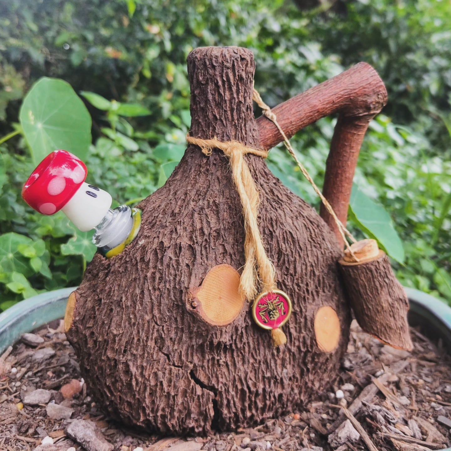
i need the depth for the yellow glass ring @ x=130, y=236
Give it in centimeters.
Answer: 39 centimeters
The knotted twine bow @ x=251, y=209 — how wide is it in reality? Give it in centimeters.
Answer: 5 centimeters
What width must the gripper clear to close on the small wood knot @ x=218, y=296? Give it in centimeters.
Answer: 3 centimeters
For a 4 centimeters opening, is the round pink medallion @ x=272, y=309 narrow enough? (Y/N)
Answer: Y
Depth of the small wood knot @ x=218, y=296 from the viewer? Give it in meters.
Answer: 0.37 meters
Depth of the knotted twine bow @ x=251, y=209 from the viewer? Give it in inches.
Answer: 15 inches
